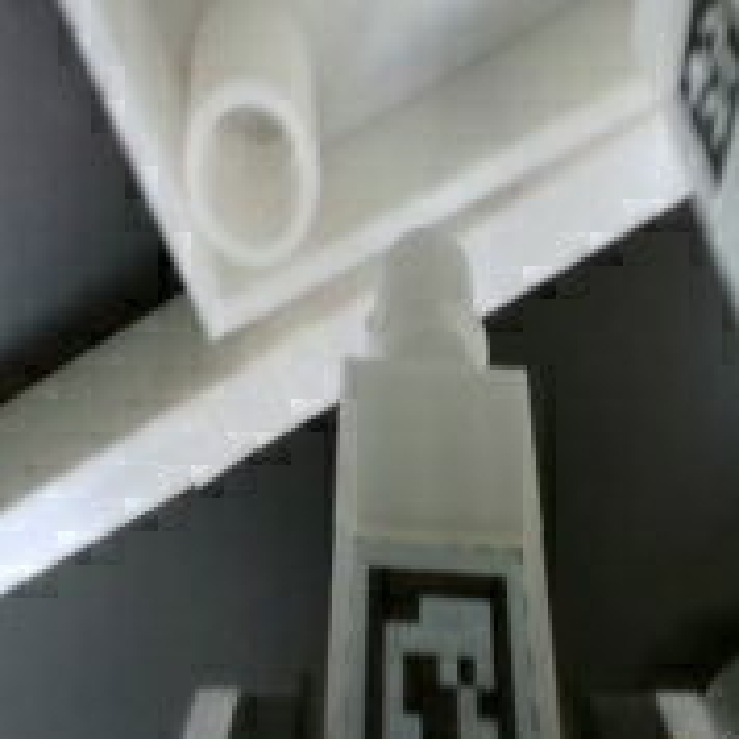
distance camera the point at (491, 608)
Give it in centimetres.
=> 7.8 centimetres
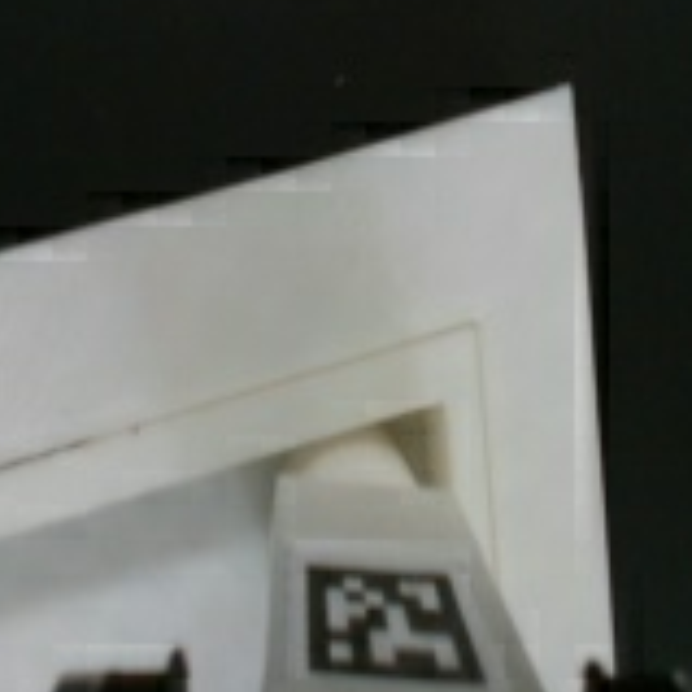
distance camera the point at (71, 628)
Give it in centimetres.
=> 15.0 centimetres
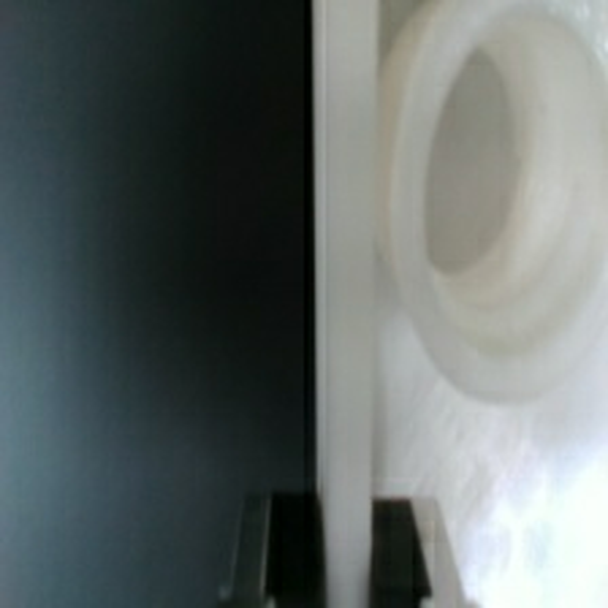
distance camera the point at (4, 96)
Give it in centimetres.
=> 9.2 centimetres
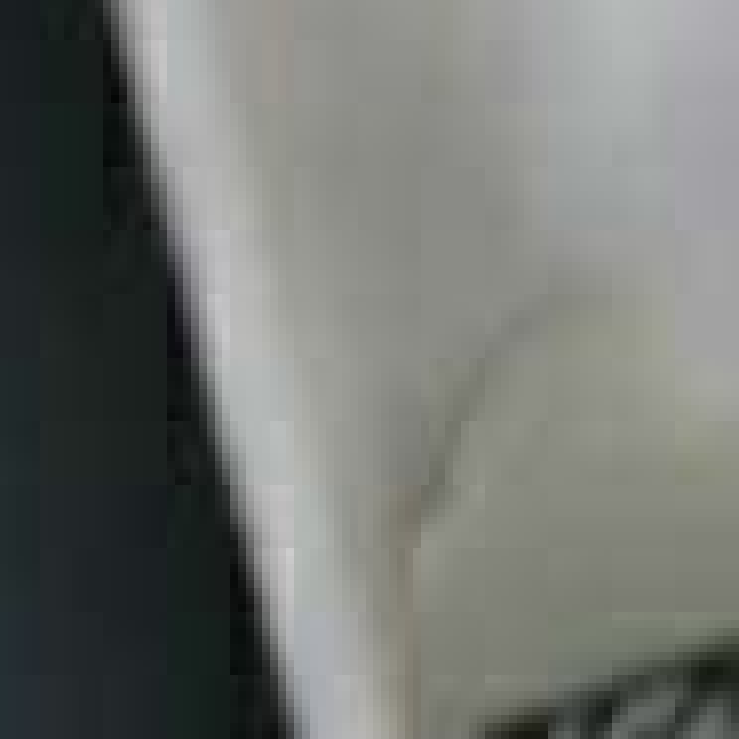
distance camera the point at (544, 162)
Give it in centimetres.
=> 13.1 centimetres
